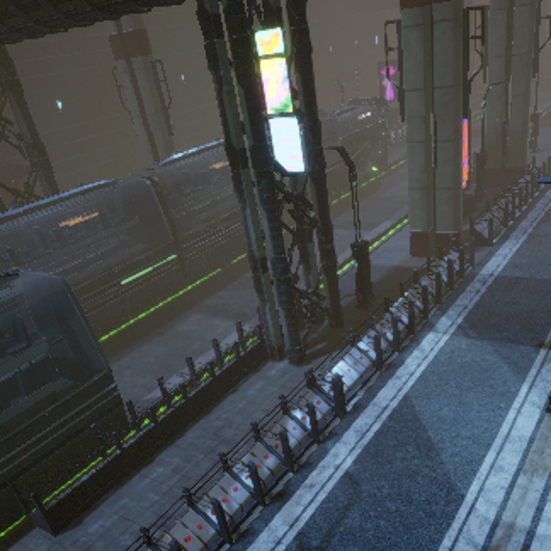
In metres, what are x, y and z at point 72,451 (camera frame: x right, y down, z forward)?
(-5.19, 4.57, 13.63)

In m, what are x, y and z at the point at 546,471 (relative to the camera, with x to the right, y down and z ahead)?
(5.99, 4.32, 11.05)

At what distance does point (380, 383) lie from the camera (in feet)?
50.8

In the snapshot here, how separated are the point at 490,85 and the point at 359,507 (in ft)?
76.7

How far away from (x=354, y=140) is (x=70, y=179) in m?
19.9

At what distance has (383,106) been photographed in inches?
1605

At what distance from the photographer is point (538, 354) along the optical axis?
15.5 metres

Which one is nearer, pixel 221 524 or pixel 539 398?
pixel 221 524

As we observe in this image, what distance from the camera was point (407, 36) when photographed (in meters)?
21.3

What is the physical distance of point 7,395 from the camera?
1491 cm

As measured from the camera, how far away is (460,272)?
21204mm

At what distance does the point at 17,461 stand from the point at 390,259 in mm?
17155

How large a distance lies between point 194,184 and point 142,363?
9637 millimetres

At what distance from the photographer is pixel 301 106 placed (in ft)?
55.0

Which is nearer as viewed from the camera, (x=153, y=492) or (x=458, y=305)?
(x=153, y=492)

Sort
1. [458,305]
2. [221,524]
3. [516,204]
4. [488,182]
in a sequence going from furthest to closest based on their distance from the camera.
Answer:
[488,182], [516,204], [458,305], [221,524]

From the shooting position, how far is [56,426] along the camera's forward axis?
13175 millimetres

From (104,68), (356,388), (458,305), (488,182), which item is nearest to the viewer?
(356,388)

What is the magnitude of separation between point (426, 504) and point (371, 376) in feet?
17.3

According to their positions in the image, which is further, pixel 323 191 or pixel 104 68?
pixel 104 68

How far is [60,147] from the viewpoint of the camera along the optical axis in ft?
133

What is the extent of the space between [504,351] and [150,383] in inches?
485

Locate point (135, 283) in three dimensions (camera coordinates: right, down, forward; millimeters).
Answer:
(-5804, 542, 23485)
